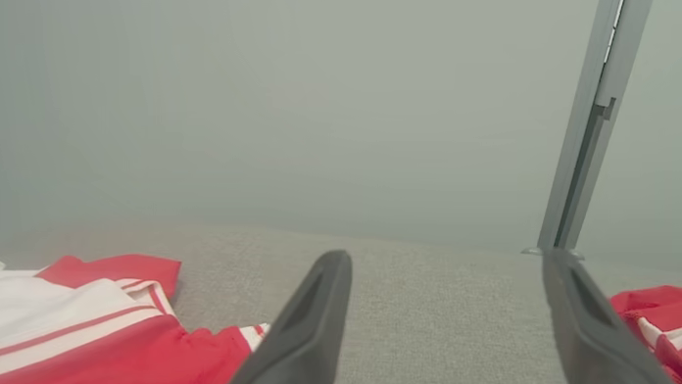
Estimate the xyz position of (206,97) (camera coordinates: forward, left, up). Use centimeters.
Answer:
(75.3, 18.4, 13.1)

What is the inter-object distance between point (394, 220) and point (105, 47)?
1.526 feet

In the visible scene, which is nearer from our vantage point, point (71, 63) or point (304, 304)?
point (304, 304)

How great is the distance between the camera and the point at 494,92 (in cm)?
67.4

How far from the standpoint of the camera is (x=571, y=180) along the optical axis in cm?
71.6

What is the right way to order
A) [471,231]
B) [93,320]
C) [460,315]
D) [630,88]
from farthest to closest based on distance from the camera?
[471,231], [630,88], [460,315], [93,320]

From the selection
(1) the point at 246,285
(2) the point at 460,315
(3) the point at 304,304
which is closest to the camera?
(3) the point at 304,304

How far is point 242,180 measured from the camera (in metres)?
0.790

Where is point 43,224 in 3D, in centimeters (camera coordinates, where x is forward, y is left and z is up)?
(87.2, 46.2, -5.6)

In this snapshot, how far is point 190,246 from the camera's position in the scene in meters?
0.443

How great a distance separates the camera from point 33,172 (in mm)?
847

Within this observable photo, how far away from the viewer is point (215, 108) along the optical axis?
2.483 feet

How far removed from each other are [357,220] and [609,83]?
0.433m

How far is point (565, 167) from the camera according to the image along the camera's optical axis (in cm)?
69.1

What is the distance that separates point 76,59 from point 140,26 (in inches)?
4.22

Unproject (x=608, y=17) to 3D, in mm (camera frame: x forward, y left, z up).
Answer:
(611, -358, 242)

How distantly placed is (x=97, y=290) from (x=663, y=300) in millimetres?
368

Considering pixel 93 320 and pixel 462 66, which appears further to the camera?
pixel 462 66

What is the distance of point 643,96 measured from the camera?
2.083 ft

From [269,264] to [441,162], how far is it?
1.259 feet

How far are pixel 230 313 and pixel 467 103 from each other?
477 millimetres

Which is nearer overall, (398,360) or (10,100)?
(398,360)

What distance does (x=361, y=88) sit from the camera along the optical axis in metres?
0.708
